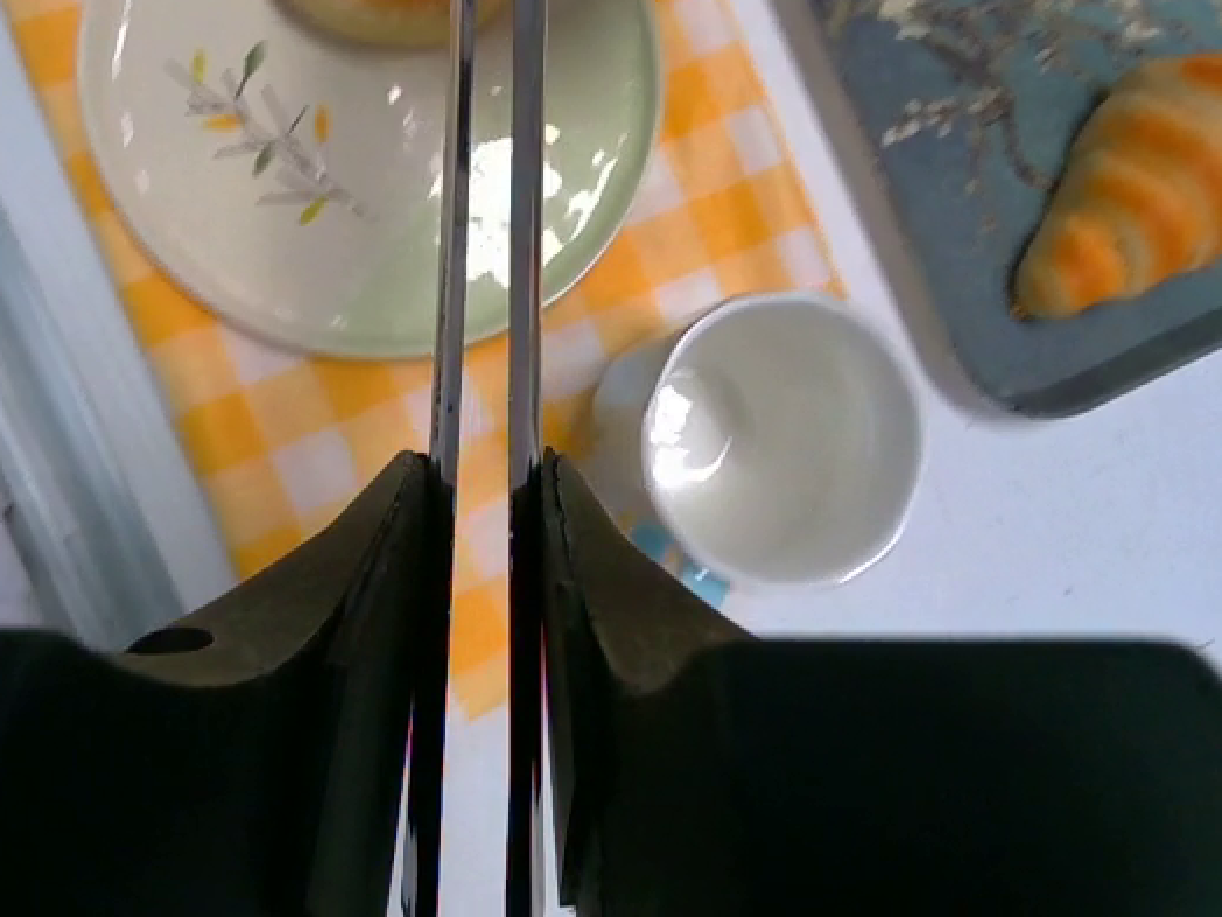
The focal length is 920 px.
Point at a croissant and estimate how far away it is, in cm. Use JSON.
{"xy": [1164, 192], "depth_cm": 34.0}
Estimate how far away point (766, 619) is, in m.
0.36
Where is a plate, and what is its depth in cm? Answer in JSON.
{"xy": [269, 152], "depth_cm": 33.3}
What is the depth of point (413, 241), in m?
0.34
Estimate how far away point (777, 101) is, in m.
0.37
